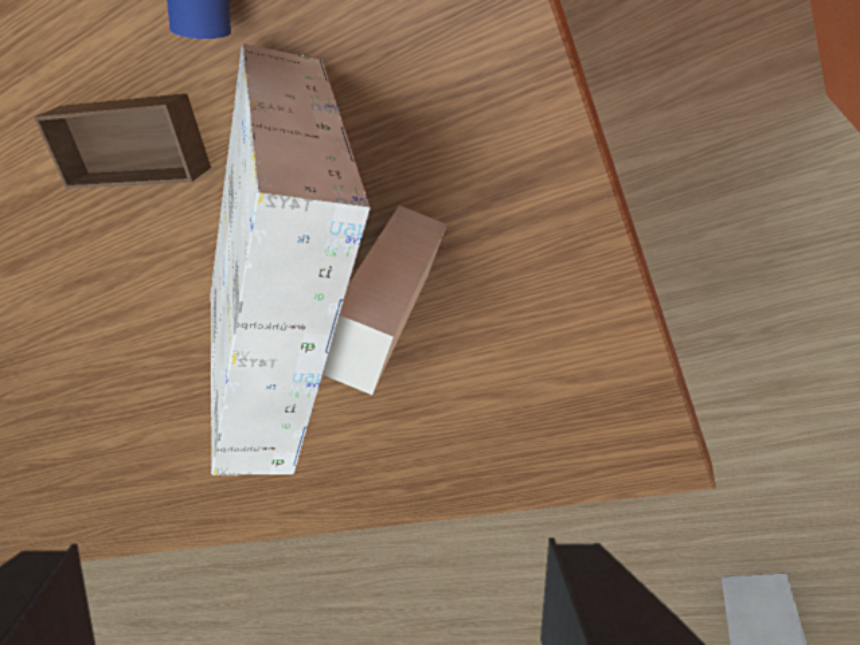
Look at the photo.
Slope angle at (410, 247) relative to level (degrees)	90°
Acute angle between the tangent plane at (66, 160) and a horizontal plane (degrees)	90°
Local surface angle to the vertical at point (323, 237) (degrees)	62°
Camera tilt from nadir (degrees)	37°
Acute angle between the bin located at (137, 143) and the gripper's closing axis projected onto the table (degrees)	10°
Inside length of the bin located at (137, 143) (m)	0.10m
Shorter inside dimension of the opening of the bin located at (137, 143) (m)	0.04m
